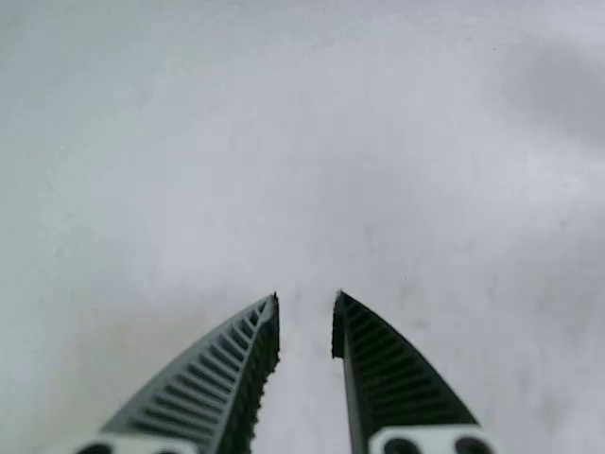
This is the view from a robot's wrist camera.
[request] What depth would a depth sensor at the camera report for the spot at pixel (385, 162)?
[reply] The spot at pixel (385, 162) sits about 26.7 cm away.
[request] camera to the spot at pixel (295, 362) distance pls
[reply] 20.5 cm, roughly.
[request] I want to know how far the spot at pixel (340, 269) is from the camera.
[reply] Roughly 22.9 cm from the viewpoint.
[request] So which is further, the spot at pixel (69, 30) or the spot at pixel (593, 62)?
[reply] The spot at pixel (69, 30) lies farther out.
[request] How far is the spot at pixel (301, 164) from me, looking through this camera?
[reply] 27.2 cm.
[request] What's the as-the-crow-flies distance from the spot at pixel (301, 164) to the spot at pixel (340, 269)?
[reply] They're about 7.9 cm apart.
